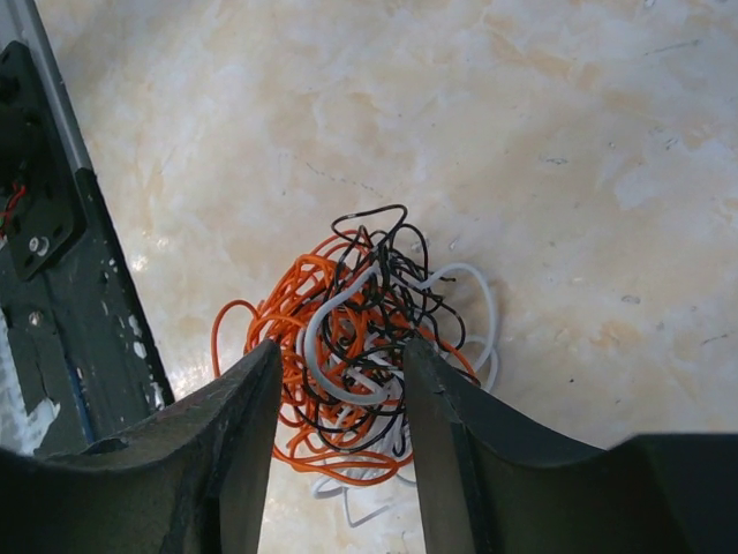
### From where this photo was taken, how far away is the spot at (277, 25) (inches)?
Approximately 11.0 inches.

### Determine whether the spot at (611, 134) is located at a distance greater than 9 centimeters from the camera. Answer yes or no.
Yes.

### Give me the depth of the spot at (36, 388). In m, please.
Approximately 0.324 meters.

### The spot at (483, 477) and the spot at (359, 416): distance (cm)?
Approximately 13.1 centimeters.

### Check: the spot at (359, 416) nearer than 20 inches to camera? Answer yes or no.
Yes.

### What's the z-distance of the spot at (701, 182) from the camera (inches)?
Approximately 7.0 inches.

